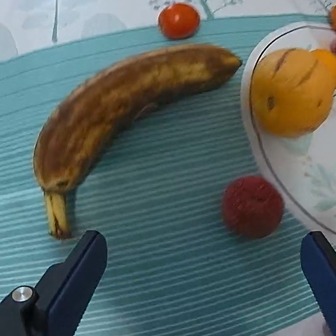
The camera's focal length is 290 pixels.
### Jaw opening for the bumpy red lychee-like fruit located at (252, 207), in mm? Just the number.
34

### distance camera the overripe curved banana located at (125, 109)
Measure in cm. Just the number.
15.6

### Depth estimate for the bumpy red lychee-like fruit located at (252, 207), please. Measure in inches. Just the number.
5.7

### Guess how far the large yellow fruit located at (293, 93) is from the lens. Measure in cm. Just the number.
15.0

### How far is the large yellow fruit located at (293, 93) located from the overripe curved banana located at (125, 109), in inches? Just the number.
3.6

